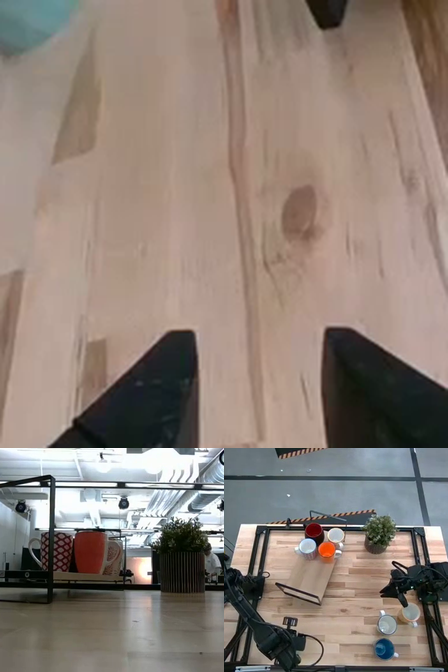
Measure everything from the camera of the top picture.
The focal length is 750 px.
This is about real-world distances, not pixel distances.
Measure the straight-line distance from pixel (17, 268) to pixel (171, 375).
33.4 centimeters
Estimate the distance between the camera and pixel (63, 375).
34.8 centimeters
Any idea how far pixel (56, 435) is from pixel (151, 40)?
25.2 centimeters
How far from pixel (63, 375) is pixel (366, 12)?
23.9 centimeters
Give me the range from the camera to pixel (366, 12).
39.5 centimeters
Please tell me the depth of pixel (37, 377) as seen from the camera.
35.3 centimeters
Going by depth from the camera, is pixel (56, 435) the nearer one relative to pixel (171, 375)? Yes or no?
no
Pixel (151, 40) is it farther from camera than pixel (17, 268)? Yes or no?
yes
